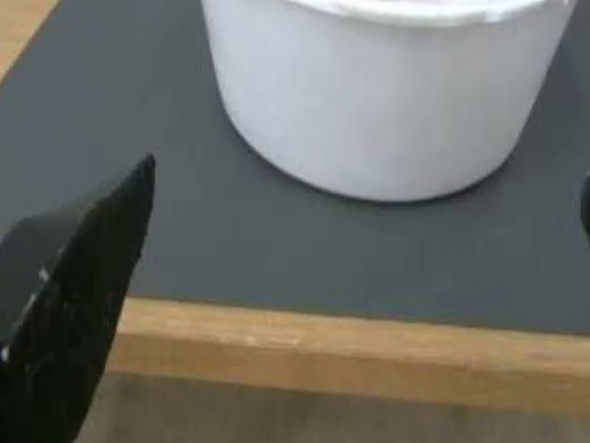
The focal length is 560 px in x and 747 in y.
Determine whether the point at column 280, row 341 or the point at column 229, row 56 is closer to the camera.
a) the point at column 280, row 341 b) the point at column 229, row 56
a
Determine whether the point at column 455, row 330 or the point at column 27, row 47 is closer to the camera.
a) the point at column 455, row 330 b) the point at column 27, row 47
a
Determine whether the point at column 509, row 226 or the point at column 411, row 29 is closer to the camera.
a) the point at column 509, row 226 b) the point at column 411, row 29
b
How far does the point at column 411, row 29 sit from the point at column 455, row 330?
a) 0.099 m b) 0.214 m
a
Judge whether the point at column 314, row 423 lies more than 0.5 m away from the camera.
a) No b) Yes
b
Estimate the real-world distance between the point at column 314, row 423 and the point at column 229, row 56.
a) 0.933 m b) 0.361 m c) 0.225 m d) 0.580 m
a
